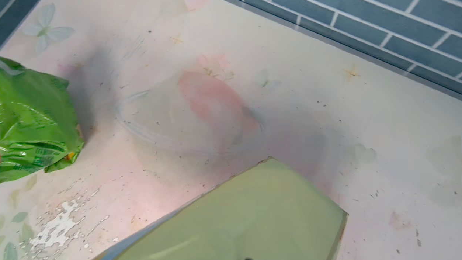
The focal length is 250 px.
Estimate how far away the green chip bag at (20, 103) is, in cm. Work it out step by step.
Real size ≈ 15.8 cm
Edges: (9, 59), (37, 170)
Size in pixels = √((37 − 9)² + (170 − 59)²) = 114 px
Depth = focal length × real size ÷ size in pixels = 250 × 15.8 ÷ 114 = 34.6 cm
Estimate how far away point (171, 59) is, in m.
0.481
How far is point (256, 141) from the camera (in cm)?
42.4
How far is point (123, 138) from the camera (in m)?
0.445
